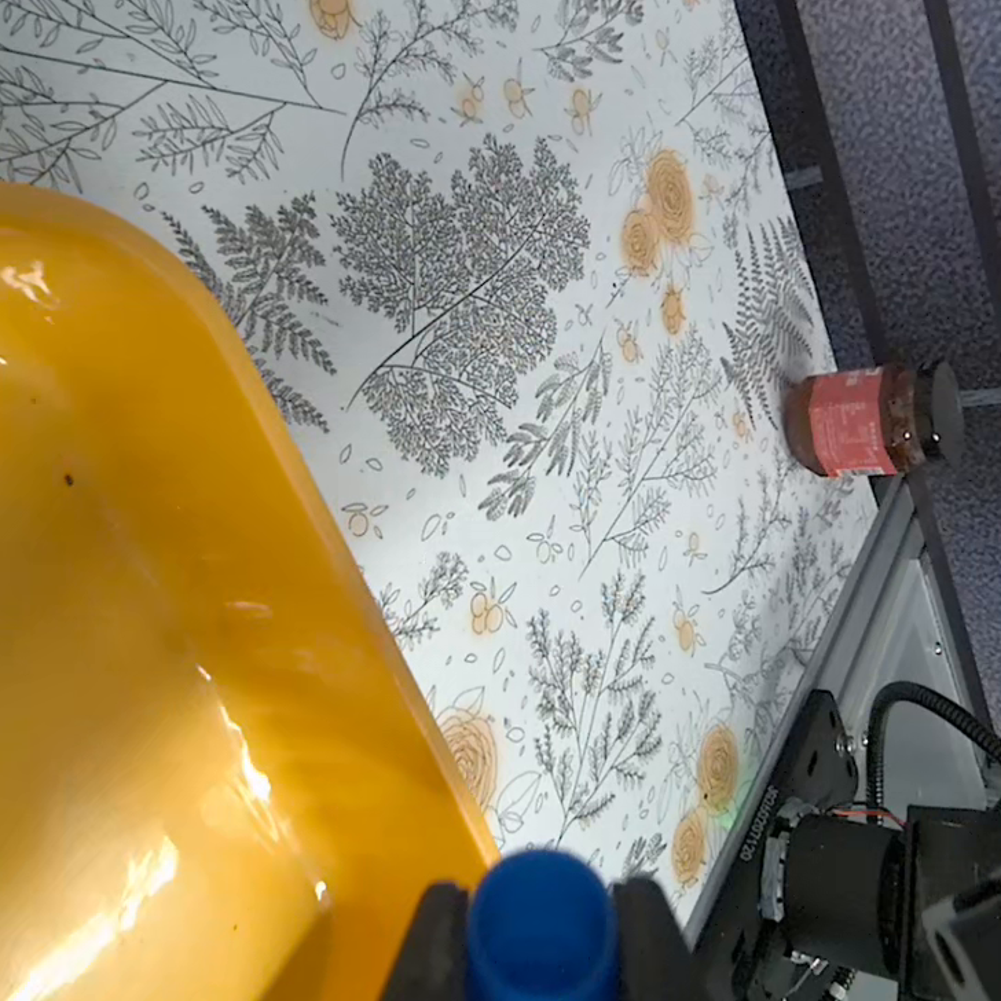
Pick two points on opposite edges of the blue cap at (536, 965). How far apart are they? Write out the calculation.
Actual span ≈ 1.3 cm
Endpoints: (466, 963), (616, 968)
Span in pixels = √((616 - 466)² + (968 - 963)²) = 150 px
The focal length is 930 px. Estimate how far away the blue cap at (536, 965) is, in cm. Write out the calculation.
Depth = focal length · actual span / span in pixels = 930 · 1.3 / 150 = 8.1 cm
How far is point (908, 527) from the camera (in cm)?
68.6
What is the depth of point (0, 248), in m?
0.180
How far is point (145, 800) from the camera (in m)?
0.236
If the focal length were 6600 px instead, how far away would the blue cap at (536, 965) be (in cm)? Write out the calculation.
Depth = focal length · actual span / span in pixels = 6600 · 1.3 / 150 = 57.2 cm
